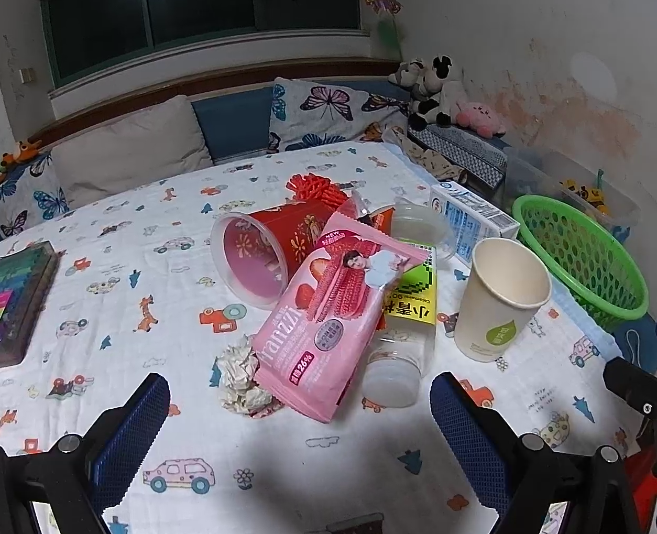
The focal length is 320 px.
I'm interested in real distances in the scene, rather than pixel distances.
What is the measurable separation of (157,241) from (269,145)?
3.110 ft

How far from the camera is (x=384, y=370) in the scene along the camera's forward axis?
202 millimetres

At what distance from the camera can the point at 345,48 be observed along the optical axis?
177.1cm

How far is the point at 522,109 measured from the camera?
100.0 centimetres

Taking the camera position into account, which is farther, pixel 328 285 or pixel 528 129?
pixel 528 129

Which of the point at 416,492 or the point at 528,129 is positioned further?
the point at 528,129

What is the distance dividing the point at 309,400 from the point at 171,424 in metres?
0.116

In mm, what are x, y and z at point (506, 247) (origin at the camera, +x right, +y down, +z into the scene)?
(149, -18, 240)

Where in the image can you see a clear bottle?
(397, 342)

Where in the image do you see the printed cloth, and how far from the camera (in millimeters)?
(193,485), 166 millimeters

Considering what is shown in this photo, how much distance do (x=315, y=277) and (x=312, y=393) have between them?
73 mm

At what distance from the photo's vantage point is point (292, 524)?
15.2cm

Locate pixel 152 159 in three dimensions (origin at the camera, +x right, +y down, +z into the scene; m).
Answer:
(-0.619, -0.399, 0.986)

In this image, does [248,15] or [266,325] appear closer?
[266,325]

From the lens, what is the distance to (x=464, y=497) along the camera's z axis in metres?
0.160

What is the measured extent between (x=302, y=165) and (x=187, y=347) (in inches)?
15.97

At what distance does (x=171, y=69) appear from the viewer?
146.6 centimetres

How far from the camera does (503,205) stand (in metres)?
0.973

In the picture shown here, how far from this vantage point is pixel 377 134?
48.88 inches
